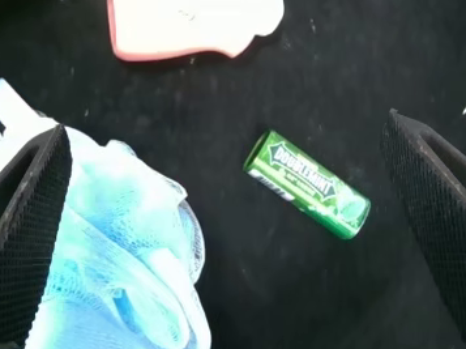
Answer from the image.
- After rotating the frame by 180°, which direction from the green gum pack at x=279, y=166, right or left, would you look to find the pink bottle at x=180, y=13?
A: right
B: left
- A
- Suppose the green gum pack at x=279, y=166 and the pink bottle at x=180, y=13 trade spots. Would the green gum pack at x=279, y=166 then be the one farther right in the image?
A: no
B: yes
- A
